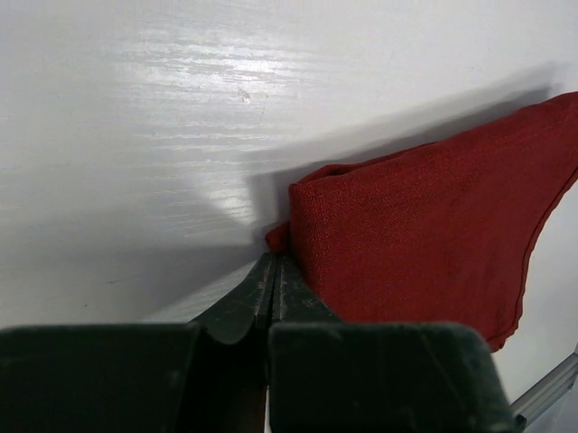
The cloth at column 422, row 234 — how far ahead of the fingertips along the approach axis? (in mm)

Roughly 36 millimetres

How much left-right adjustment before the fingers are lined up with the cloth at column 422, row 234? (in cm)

Right: 7.9 centimetres

